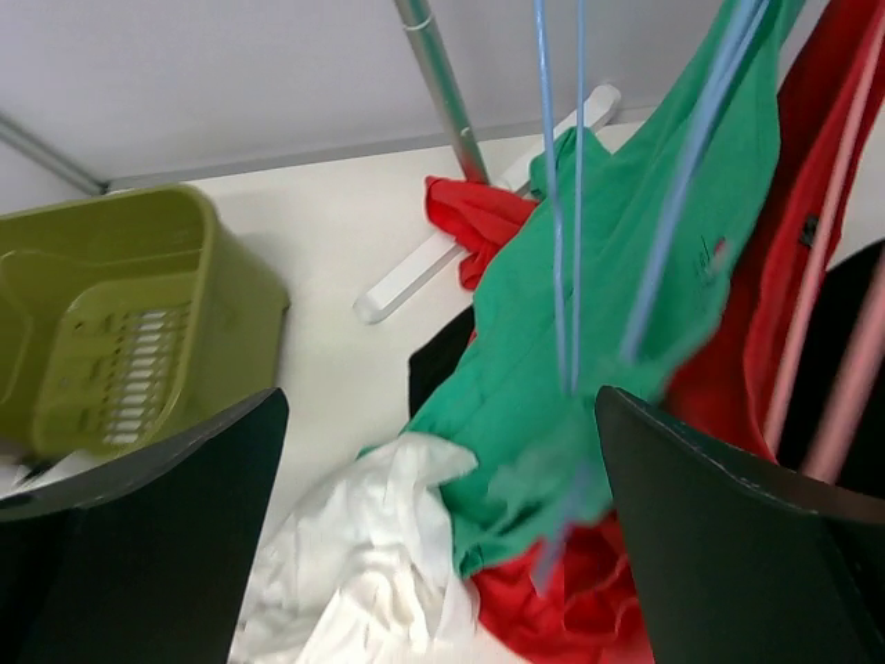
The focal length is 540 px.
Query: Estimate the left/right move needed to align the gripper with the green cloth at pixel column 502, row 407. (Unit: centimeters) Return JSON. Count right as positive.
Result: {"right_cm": 5.1}
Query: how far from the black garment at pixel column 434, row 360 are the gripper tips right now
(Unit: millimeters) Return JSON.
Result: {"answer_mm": 417}
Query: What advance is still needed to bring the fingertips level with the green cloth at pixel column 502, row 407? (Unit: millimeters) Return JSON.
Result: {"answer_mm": 167}
